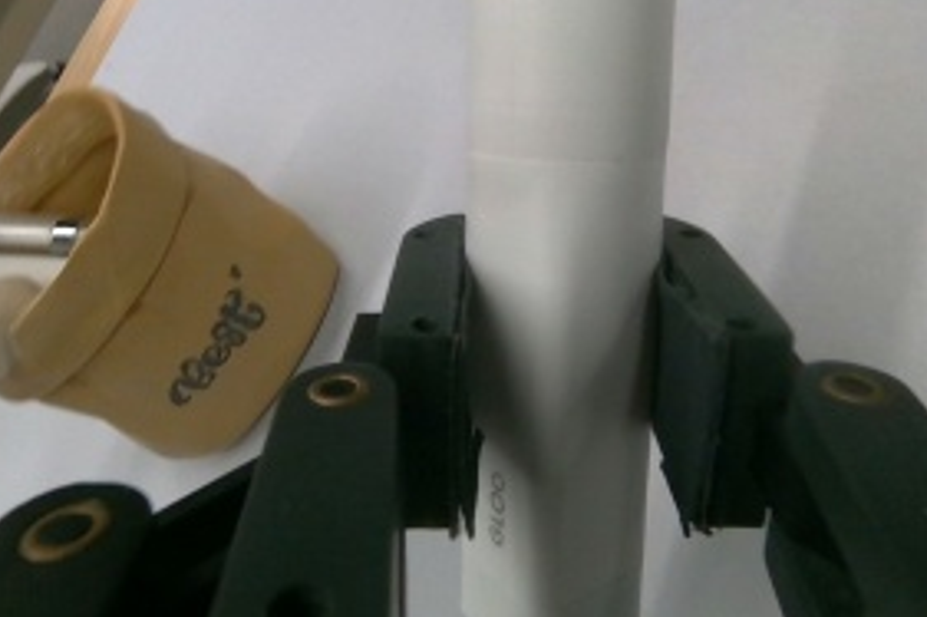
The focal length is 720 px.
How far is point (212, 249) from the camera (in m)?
0.178
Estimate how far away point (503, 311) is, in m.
0.087
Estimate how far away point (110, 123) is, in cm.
19.2
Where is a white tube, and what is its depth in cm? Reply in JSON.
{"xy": [569, 8], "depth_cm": 7.7}
